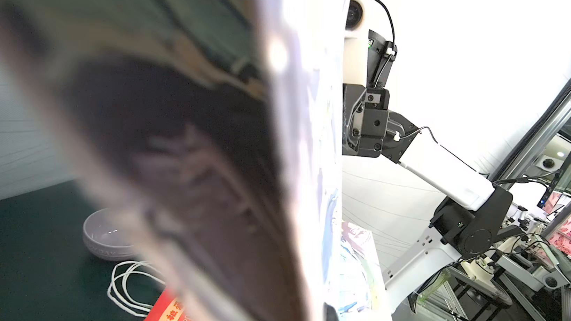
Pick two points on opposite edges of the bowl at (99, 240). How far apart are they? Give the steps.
Actual size ~ 10.2 cm
Edge pixels: (89, 216), (119, 260)
Size in the image = sqrt((119 - 89)**2 + (260 - 216)**2) = 53 px
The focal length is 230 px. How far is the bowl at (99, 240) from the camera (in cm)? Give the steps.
Depth = focal length * actual size / size in the image = 230 * 10.2 / 53 = 44.3 cm
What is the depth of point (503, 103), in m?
0.646
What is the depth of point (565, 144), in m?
0.612
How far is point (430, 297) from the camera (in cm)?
92.2
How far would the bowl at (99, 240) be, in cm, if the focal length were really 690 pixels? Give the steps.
Depth = focal length * actual size / size in the image = 690 * 10.2 / 53 = 132.8 cm
